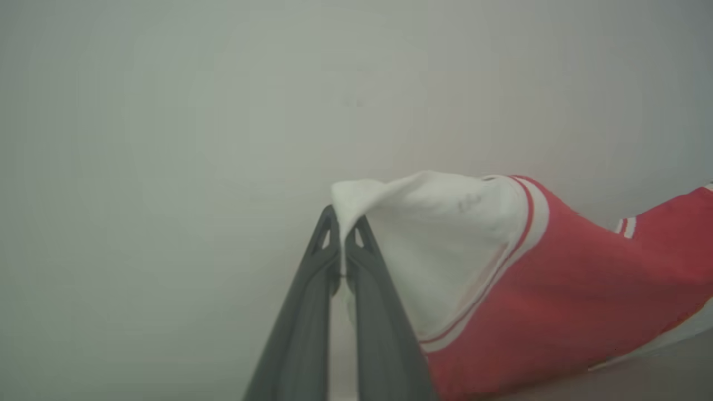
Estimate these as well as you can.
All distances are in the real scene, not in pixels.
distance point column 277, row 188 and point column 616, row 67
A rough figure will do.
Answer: 15 inches
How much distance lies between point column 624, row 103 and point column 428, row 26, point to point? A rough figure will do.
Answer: 10 inches
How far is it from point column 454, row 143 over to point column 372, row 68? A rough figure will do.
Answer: 4 inches
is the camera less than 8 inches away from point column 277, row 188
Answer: nope
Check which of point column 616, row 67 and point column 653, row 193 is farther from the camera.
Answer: point column 653, row 193
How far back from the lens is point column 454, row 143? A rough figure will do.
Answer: 11 inches
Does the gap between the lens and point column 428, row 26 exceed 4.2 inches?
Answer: yep
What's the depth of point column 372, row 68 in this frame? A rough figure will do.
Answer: 10 inches
